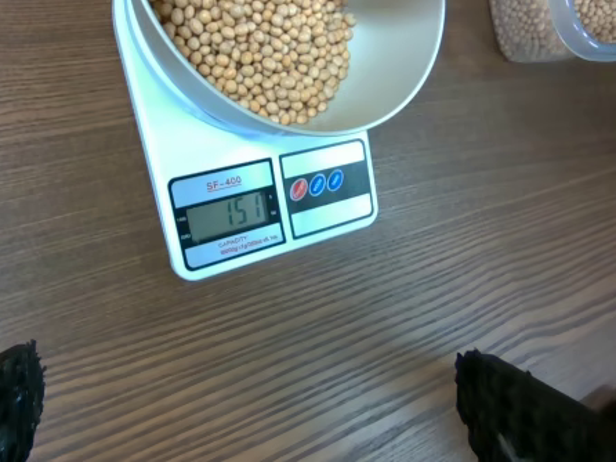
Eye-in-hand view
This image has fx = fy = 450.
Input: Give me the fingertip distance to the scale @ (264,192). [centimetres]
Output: 19.1
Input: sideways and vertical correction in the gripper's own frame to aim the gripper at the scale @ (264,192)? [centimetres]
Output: right: 0.2; down: 3.9
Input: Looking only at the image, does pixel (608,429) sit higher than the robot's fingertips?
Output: nope
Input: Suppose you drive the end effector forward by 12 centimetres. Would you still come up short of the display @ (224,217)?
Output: yep
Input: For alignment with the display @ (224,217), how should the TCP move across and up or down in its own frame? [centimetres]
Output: left: 2.2; down: 4.9
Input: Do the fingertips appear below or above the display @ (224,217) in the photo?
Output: below
